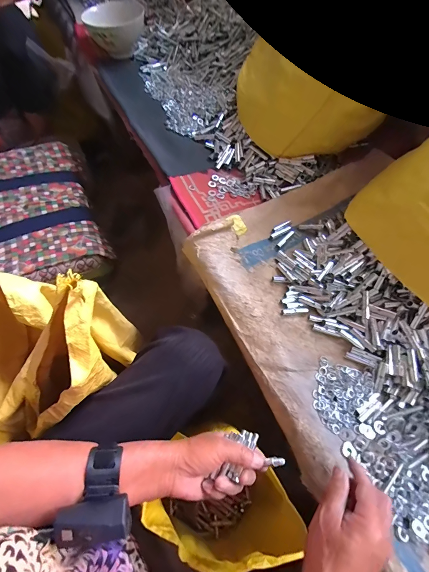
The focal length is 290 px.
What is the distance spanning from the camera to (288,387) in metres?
0.411

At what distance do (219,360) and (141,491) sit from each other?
0.186m

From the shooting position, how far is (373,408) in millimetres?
404

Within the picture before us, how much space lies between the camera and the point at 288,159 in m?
0.597

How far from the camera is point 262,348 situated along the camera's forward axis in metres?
0.441

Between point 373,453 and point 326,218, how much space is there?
39.3 centimetres

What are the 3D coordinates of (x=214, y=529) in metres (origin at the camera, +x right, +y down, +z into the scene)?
(0.000, 0.520, 0.608)

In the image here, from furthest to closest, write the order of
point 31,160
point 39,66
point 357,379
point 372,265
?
point 39,66
point 31,160
point 372,265
point 357,379

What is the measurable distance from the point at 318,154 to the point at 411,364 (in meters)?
0.433

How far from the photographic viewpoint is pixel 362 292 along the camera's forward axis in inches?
18.09

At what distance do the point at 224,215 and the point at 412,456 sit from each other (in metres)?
0.452

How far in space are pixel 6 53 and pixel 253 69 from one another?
31.21 inches

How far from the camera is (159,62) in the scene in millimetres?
784

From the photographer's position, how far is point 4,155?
0.796m

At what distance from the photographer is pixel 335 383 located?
1.365ft

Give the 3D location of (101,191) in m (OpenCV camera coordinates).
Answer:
(-0.475, -0.393, 1.230)

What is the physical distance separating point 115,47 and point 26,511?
0.921m

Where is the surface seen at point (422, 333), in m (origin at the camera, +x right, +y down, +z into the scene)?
(0.297, 0.069, 0.427)

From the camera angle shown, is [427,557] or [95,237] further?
[95,237]

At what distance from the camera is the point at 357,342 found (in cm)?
44.2

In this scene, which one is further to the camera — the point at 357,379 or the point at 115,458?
the point at 357,379

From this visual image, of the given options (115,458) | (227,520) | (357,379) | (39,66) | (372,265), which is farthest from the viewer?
(39,66)

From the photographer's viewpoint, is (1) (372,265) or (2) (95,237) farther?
(2) (95,237)
